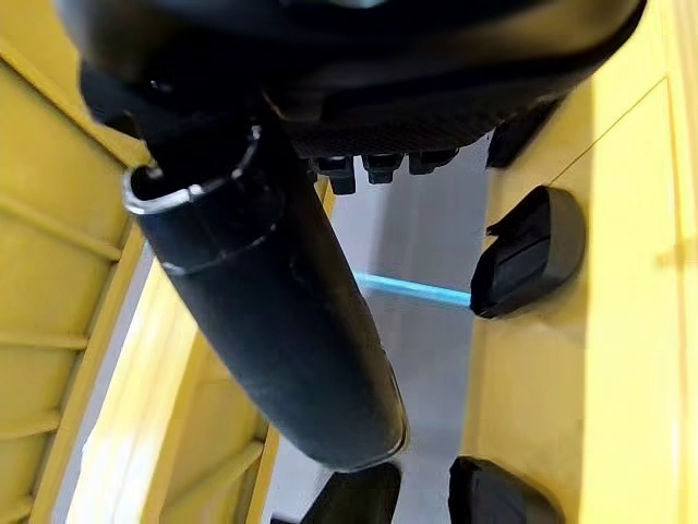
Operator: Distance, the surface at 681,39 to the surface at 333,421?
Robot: roughly 508 mm
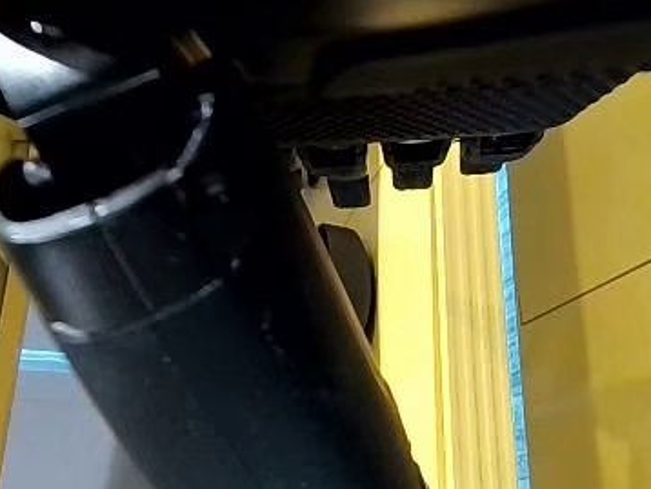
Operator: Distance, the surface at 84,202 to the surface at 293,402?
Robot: roughly 31 mm
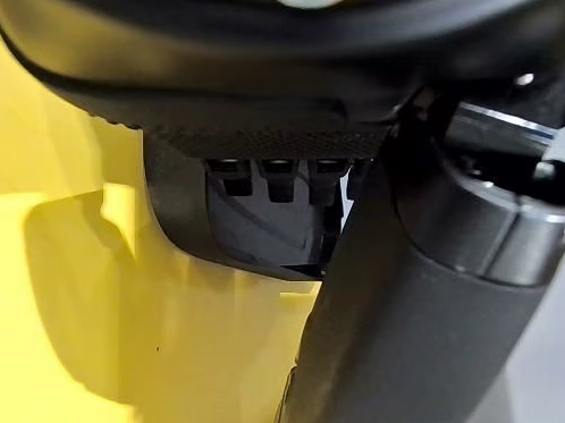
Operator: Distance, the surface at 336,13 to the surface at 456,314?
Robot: roughly 51 mm
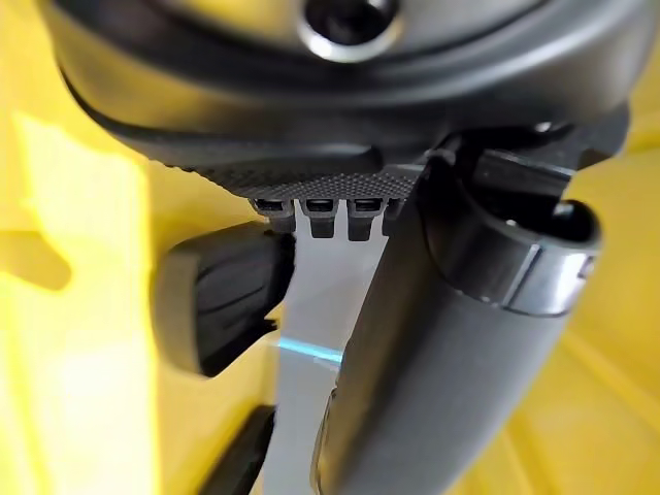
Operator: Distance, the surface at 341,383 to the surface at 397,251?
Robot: roughly 39 mm
